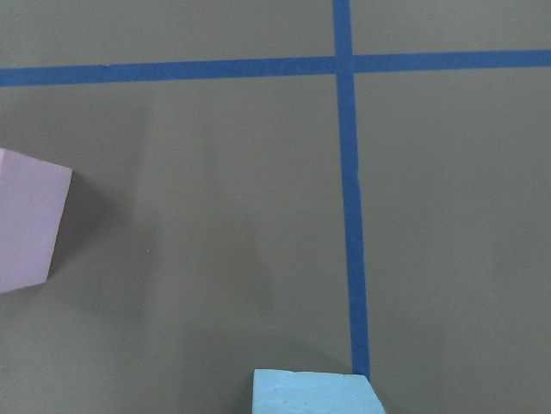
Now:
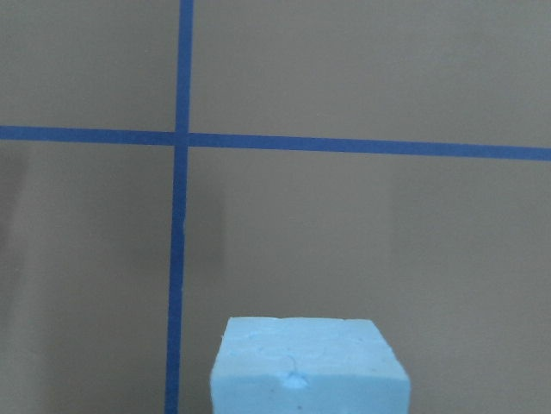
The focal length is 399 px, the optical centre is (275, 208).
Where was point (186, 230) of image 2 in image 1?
[360, 182]
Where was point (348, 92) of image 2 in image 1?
out of view
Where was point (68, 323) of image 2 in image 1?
[221, 314]
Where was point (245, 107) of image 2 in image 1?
[422, 17]
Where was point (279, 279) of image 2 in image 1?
[484, 235]
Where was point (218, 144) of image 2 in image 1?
[391, 67]
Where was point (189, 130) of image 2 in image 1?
[354, 52]
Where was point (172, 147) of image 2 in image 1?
[334, 75]
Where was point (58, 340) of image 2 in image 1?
[209, 337]
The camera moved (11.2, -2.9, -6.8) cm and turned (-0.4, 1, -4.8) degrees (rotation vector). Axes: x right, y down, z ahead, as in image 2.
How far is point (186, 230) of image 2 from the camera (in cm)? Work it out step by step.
In image 1: (360, 182)
Lens distortion: small
Corrected for the turn = (360, 182) rotated by (0.4, -1, 4.8) degrees = (355, 186)
Shift in x = 355 - 186 = 169 px
Pixels from centre = 355 - 275 = 80 px
Depth = (focal length · move right - pixels from centre · move ahead) / shift = (399 · 11.2 - 80 · (-6.8)) / 169 = (4468.8 - (-544)) / 169 = 5012.8 / 169 = 29.7 cm
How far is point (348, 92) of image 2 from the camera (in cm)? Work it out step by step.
In image 1: out of view, so can't triangulate
Estimated depth ≈ 30.5 cm
